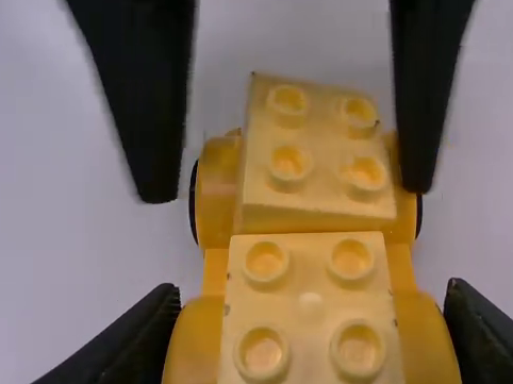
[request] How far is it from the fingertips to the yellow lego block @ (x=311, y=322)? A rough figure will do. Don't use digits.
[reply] twenty-three millimetres
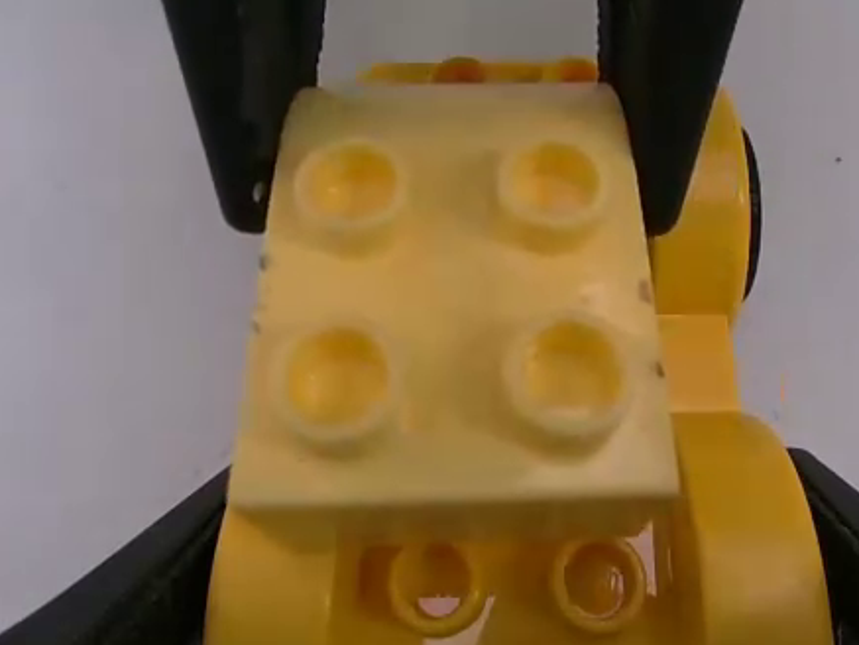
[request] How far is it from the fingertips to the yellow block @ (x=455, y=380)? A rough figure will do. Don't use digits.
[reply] forty-one millimetres
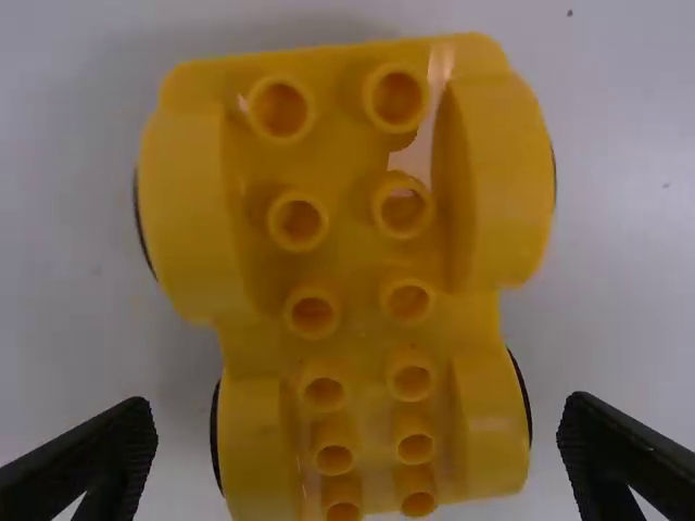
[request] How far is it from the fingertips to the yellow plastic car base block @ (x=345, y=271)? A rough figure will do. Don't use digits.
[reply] forty-one millimetres
